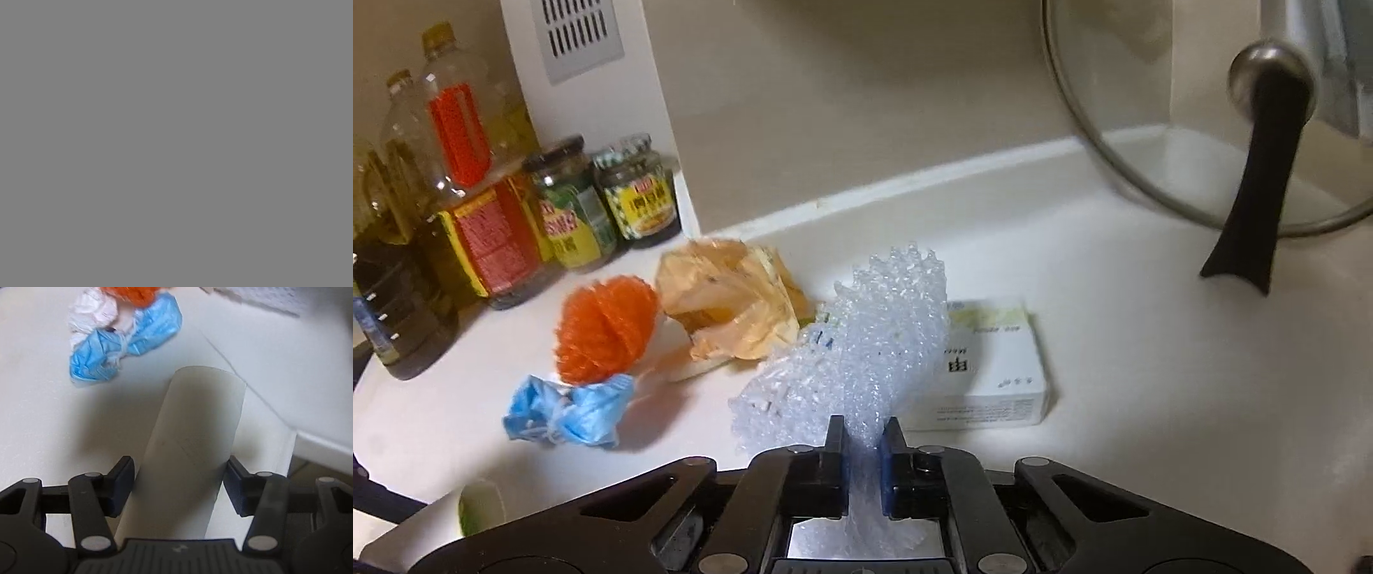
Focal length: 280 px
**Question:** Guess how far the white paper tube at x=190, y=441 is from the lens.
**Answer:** 0.134m

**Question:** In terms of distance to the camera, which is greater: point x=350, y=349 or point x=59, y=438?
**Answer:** point x=350, y=349

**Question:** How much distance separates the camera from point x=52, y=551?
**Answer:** 0.059m

